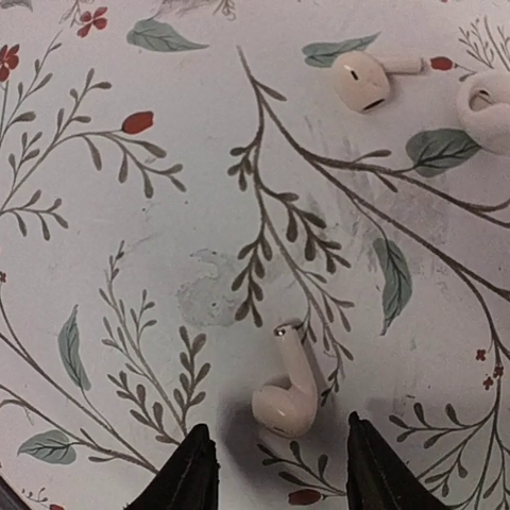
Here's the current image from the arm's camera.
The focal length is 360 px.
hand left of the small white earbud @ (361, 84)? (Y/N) Y
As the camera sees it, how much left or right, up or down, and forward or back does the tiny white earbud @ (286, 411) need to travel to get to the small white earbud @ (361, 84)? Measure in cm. 2.0 to the right, 9.1 up, 0.8 back
